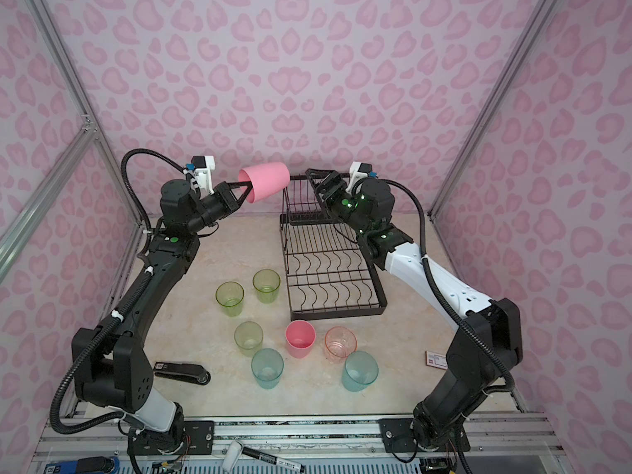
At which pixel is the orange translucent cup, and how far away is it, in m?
(340, 341), 0.896 m
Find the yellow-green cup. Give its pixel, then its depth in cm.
(248, 339), 89.8 cm
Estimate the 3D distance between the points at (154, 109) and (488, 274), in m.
1.158
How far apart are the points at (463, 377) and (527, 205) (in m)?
0.607
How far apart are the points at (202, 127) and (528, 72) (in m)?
0.912
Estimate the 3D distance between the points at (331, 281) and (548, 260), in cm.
55.3
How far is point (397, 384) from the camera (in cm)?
83.2
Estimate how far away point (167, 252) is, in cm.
57.8
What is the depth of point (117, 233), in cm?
113.9
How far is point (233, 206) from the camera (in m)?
0.662
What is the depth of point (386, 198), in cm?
59.4
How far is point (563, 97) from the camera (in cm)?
72.4
